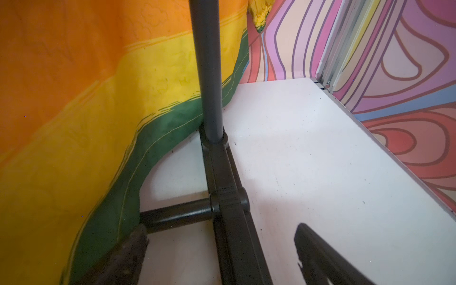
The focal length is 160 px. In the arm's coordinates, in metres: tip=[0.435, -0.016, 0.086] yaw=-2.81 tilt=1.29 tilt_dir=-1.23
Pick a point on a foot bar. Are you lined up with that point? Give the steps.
Foot bar: at (221, 247)
Going straight down, the gripper lands at: (223, 256)
Offset right in the image ≈ -0.002 m
Offset up in the image ≈ 0.007 m
Image right, in the arm's axes = (cos(yaw), sin(yaw)) = (cos(-2.81), sin(-2.81)) = (-0.946, -0.326)
Image up, in the arm's axes = (-sin(yaw), cos(yaw)) = (0.326, -0.946)
Move = offset right * image right + offset up * image up = -0.002 * (-0.946, -0.326) + 0.007 * (0.326, -0.946) = (0.004, -0.006) m
Goal = tip + move = (0.435, -0.016) + (0.004, -0.006) = (0.439, -0.022) m
Length of the move = sqrt(0.004^2 + (-0.006)^2) = 0.007 m
Lined up (within 0.02 m)? 0.007 < 0.02, so yes
